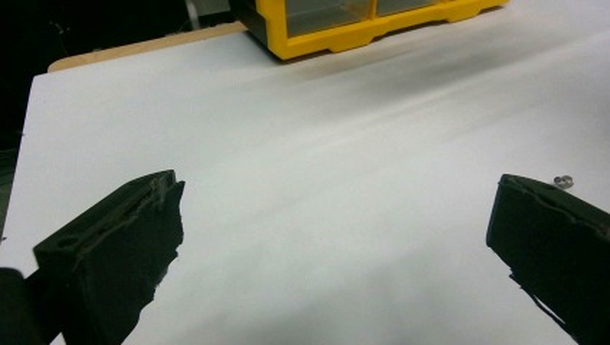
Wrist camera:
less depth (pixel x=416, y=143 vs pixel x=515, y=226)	pixel x=515, y=226
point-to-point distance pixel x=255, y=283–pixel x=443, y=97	25 cm
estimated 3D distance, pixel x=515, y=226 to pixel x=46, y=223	26 cm
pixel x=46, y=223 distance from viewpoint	21 cm
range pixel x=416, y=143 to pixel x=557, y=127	13 cm
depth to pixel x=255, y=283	17 cm
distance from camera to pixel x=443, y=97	30 cm
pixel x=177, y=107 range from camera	30 cm
